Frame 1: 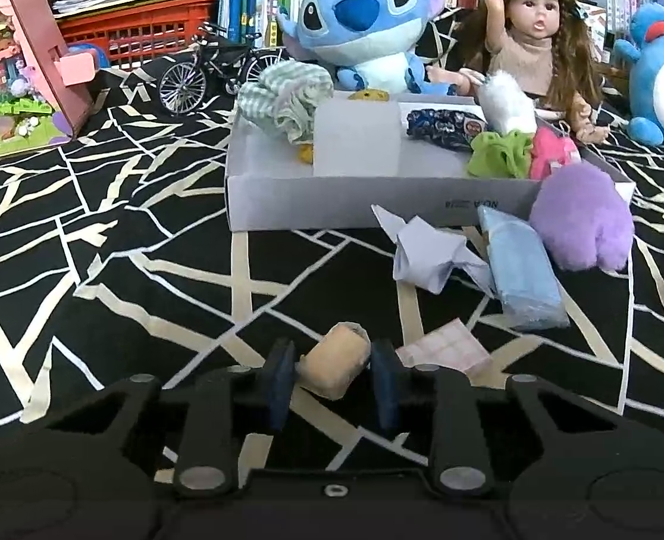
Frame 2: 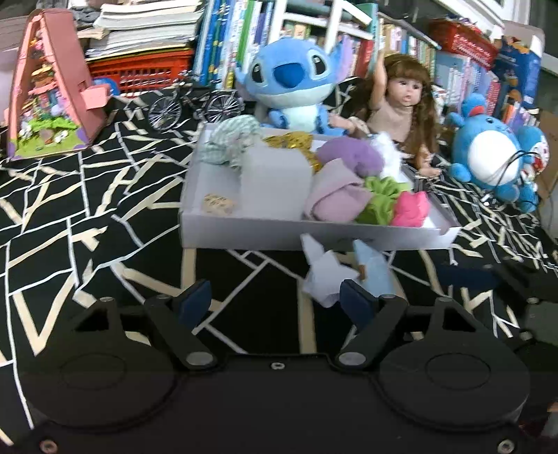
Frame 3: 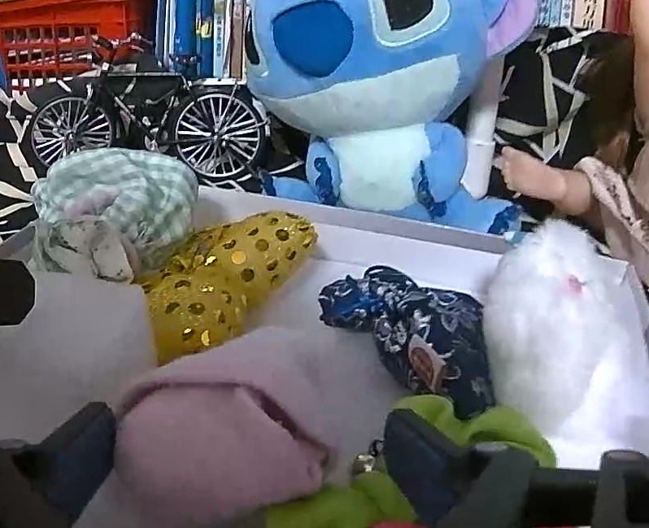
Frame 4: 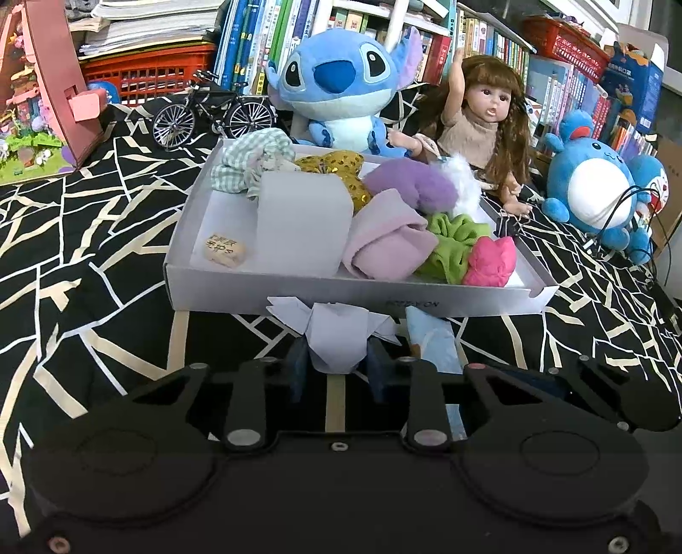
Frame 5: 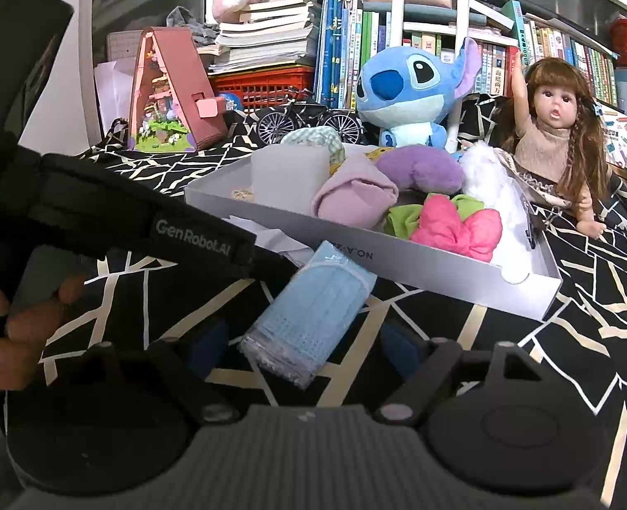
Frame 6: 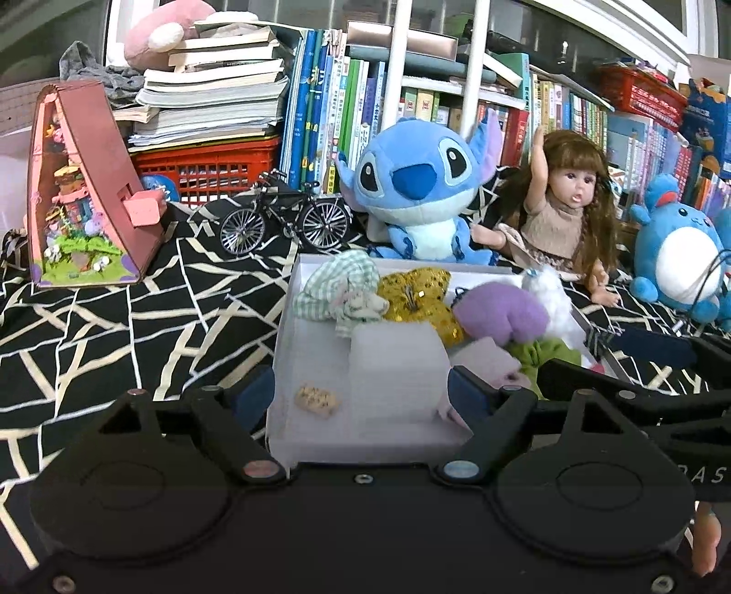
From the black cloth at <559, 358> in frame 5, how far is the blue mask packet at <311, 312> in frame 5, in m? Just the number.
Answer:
0.162
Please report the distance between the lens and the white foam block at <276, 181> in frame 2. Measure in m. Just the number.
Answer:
0.227
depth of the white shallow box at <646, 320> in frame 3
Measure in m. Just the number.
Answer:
0.254
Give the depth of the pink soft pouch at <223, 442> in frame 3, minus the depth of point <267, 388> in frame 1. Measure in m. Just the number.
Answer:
0.036
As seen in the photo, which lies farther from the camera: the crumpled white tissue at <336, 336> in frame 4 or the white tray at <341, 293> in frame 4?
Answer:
white tray
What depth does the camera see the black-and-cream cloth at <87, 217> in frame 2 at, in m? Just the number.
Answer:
0.210
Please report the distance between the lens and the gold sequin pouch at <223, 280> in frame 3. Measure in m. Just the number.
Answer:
0.252
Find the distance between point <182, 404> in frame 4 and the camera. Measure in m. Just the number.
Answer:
0.066
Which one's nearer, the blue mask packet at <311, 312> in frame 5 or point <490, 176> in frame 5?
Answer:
blue mask packet at <311, 312> in frame 5
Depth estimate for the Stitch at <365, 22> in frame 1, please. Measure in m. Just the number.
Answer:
0.415
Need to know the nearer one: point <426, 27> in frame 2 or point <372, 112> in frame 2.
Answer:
point <372, 112> in frame 2
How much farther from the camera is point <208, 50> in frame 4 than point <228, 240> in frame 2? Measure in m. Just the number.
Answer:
0.123
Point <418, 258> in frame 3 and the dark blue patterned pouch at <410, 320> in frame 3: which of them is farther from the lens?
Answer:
point <418, 258> in frame 3
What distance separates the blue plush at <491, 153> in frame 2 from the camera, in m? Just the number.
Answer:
0.430
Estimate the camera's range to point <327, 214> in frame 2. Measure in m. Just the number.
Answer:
0.238
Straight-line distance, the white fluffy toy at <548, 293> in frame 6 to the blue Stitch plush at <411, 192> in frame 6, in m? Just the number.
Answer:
0.174
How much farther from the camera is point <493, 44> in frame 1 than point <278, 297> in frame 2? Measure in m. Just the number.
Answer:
0.316
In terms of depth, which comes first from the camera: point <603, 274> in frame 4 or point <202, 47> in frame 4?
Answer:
point <202, 47> in frame 4
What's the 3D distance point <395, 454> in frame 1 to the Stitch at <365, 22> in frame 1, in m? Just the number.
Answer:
0.420
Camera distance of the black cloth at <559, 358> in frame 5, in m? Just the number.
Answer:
0.140
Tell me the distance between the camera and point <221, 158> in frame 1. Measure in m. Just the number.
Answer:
0.364
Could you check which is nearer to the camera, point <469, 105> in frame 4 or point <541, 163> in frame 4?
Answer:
point <469, 105> in frame 4
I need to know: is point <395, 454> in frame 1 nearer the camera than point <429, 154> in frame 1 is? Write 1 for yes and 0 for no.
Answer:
1
